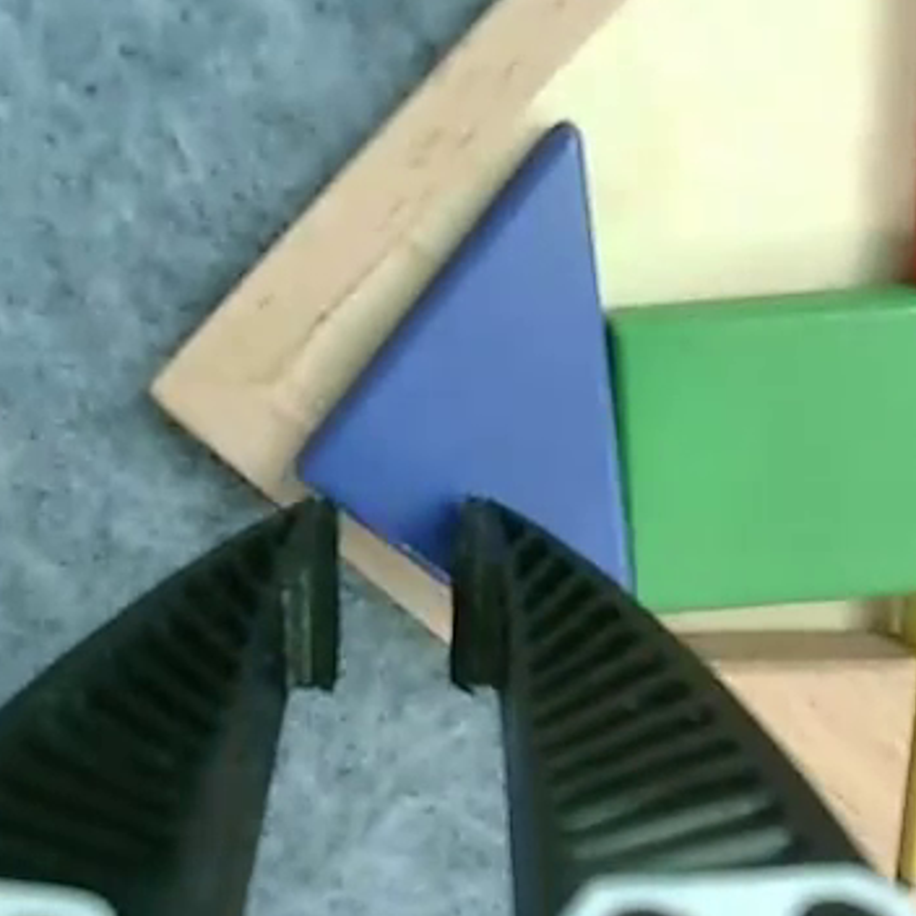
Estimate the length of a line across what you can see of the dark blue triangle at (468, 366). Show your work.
Actual size ≈ 2.7 cm
Endpoints: (357, 377), (608, 353)
Size in pixels = √((608 − 357)² + (377 − 353)²) = 252 px
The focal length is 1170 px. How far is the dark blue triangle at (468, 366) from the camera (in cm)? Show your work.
Depth = focal length × actual size ÷ size in pixels = 1170 × 2.7 ÷ 252 = 12.5 cm
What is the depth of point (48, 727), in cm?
8.8
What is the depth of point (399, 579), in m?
0.134
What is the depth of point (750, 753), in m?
0.089
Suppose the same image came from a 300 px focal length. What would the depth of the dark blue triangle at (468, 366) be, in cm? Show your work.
Depth = focal length × actual size ÷ size in pixels = 300 × 2.7 ÷ 252 = 3.2 cm
